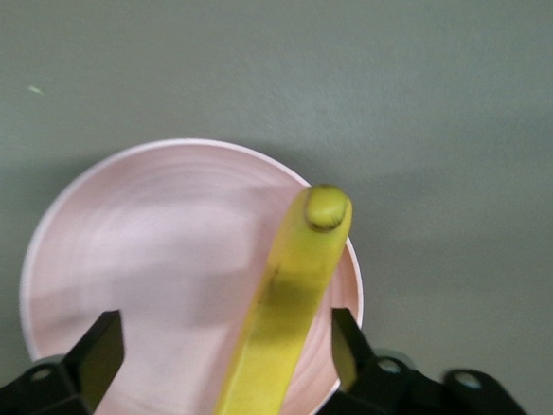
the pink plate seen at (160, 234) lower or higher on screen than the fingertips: Higher.
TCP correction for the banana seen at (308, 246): 1.4in to the right, then 1.3in up.
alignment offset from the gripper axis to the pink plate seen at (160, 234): 1.8in to the left, then 0.9in up.
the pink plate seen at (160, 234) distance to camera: 9.0in.
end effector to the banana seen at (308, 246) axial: 0.4in.
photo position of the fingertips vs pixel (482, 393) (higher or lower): Higher.
